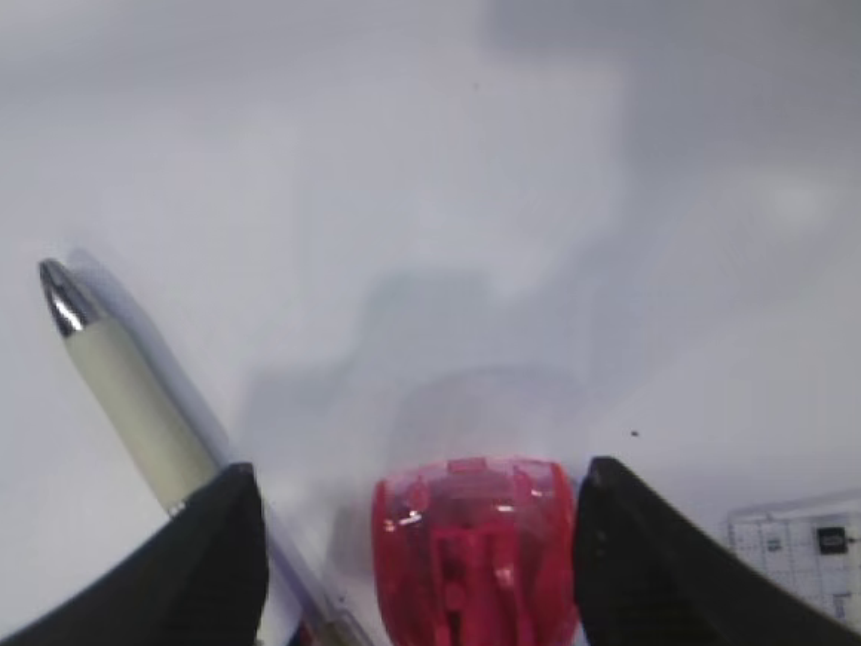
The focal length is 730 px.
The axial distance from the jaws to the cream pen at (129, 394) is 0.9in.
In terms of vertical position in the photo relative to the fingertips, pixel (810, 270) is further up.
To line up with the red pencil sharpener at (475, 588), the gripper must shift right.
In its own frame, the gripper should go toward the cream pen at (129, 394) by 2.1in left and 0.2in up.
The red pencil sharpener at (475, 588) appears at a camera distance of 5.2in.
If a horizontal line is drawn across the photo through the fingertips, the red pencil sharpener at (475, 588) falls below it.
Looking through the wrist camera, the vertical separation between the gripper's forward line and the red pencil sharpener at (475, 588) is 0.9in down.
